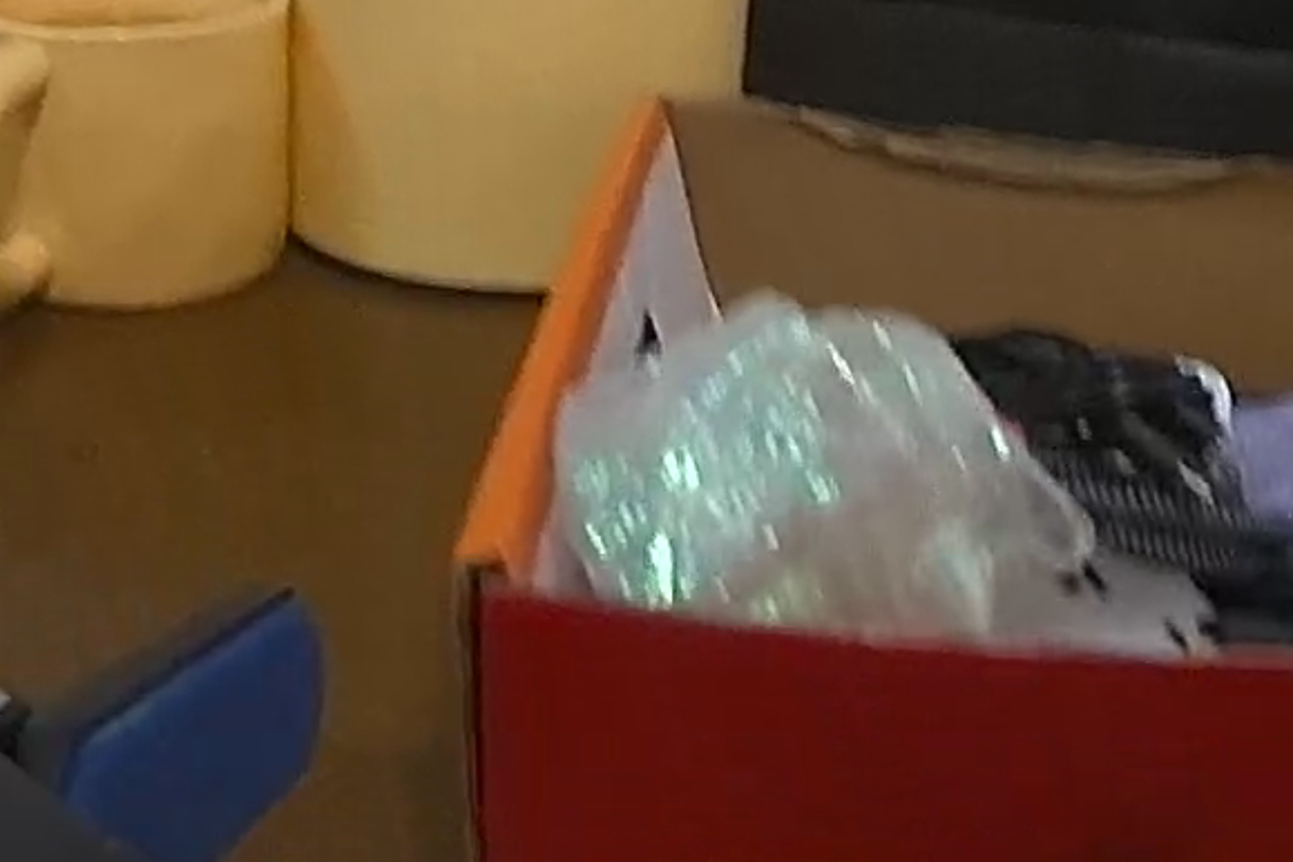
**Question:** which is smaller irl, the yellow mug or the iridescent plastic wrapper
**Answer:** the iridescent plastic wrapper

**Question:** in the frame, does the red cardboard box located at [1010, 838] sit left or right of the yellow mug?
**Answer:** right

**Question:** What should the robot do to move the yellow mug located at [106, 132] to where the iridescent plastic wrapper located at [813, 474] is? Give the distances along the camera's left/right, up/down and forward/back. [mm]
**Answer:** 187 mm right, then 49 mm down, then 196 mm back

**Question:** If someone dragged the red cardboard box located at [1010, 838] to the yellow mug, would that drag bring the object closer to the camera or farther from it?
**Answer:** farther

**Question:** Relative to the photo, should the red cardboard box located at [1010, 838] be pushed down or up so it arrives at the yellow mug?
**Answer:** up

